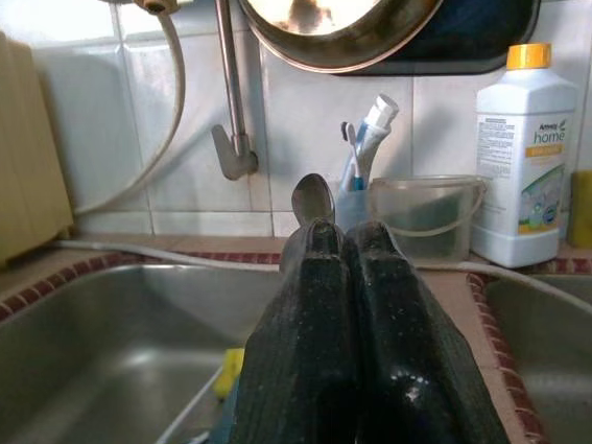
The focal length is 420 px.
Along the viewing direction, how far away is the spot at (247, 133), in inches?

22.3 inches

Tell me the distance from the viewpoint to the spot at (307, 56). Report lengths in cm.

48.1 centimeters

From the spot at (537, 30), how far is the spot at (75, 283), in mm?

623 millimeters

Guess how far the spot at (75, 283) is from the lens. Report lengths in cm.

53.1 centimeters

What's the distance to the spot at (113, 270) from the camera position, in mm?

560 millimeters

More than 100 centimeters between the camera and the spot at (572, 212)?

no

